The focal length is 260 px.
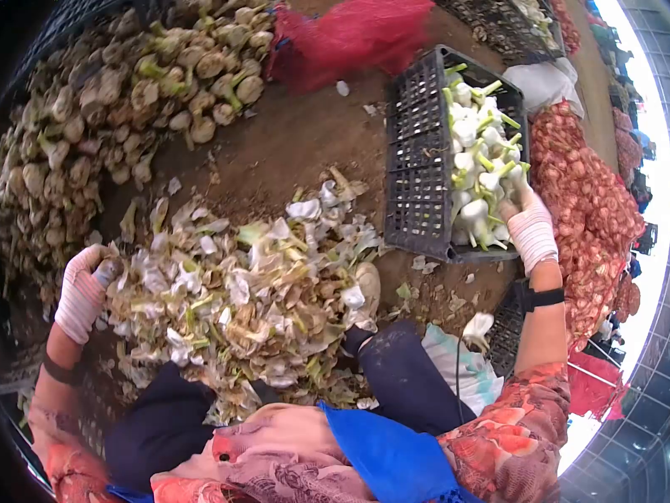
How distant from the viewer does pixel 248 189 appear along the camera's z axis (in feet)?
1.739

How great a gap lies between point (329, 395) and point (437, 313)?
0.418 metres

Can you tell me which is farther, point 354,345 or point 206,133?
point 354,345

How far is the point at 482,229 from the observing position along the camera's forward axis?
0.485 meters

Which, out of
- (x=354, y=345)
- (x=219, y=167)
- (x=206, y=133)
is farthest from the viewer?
(x=354, y=345)

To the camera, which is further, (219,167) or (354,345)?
(354,345)

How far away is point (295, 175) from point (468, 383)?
70.8 cm

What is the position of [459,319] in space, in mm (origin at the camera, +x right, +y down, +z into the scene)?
(431, 238, 797)

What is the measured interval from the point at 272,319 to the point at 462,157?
48.5 cm

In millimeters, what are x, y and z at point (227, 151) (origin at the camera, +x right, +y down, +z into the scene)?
(-238, -218, 500)

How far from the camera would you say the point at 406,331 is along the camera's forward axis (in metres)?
0.468

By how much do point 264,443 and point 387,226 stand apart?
538 millimetres

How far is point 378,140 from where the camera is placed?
23.36 inches

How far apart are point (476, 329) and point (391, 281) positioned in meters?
0.270

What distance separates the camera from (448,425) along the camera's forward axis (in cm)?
26.8

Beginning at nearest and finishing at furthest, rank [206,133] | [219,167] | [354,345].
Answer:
[206,133]
[219,167]
[354,345]

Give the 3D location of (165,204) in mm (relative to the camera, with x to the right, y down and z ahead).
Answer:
(-370, -102, 462)

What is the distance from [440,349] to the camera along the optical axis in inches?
28.46

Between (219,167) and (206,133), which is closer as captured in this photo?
(206,133)

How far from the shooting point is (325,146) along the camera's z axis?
1.847 ft

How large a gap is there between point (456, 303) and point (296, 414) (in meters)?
0.676

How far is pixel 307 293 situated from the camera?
1.761 feet

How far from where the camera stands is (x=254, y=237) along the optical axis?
20.28 inches
